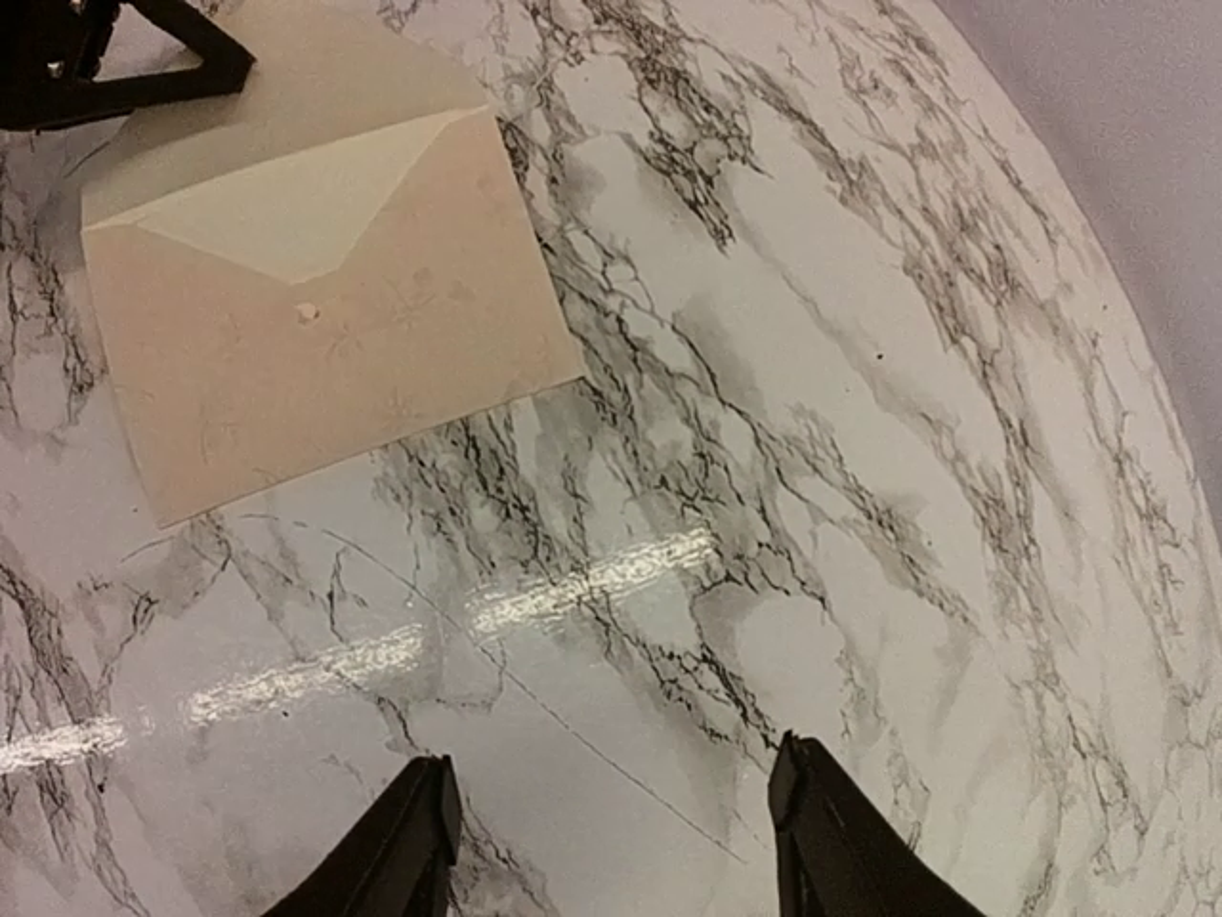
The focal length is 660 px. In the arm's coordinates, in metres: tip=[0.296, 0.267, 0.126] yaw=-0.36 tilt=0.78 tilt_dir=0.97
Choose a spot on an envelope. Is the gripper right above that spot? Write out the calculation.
Envelope: at (319, 281)
Spot straight below the gripper: (519, 717)
Offset right in the image ≈ -0.079 m
Offset up in the image ≈ 0.150 m
Image right, in the arm's axes = (cos(yaw), sin(yaw)) = (cos(-0.36), sin(-0.36)) = (0.936, -0.352)
Image up, in the arm's axes = (-sin(yaw), cos(yaw)) = (0.352, 0.936)
Move = offset right · image right + offset up · image up = -0.079 · (0.936, -0.352) + 0.150 · (0.352, 0.936) = (-0.021, 0.168) m
Target = tip + move = (0.296, 0.267) + (-0.021, 0.168) = (0.275, 0.435) m
Length of the move = √((-0.021)² + 0.168²) = 0.169 m
Lined up (within 0.02 m)? 0.169 ≥ 0.02, so no
